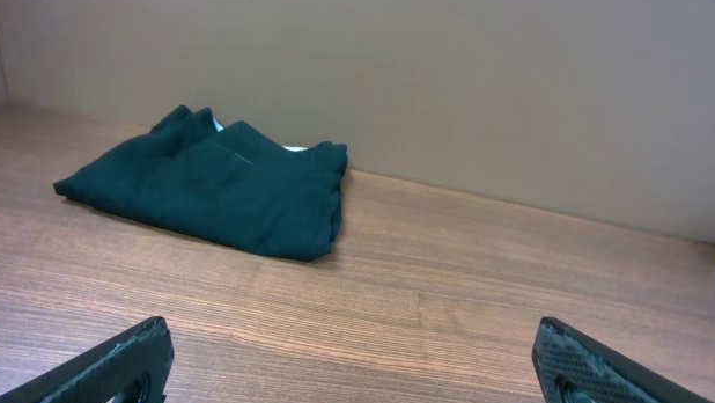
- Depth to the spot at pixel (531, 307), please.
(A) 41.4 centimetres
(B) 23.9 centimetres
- A
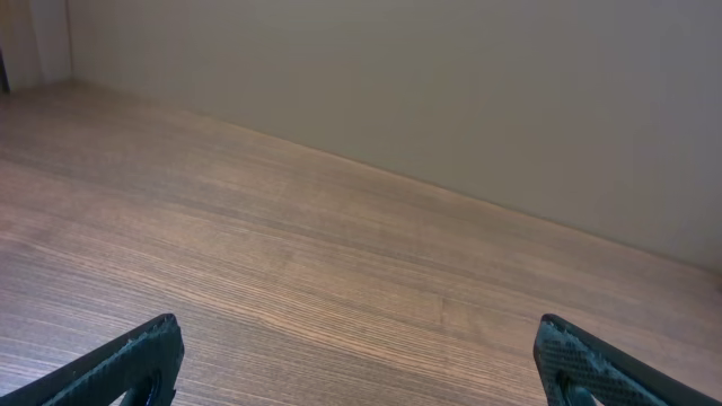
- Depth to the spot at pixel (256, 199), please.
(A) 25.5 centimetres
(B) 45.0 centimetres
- B
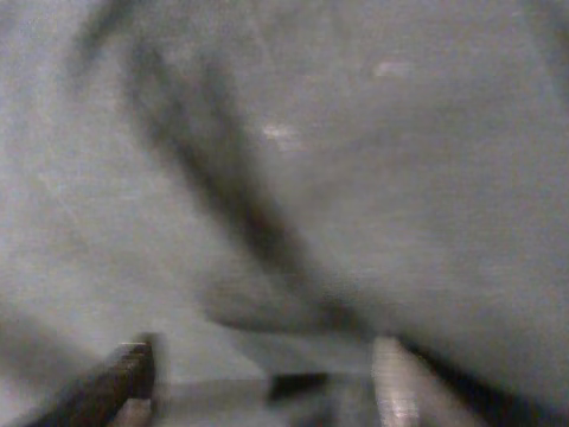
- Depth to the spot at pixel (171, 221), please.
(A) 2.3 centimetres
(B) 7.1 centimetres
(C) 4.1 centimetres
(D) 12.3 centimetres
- D
